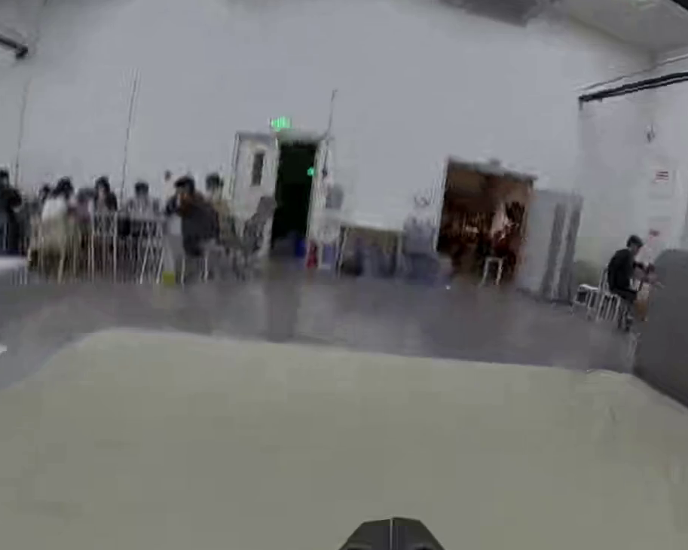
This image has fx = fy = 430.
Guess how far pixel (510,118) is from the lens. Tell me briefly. Approximately 6.94 metres.
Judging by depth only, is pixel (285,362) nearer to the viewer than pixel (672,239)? Yes
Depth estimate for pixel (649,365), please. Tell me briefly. About 1.28 metres from the camera.
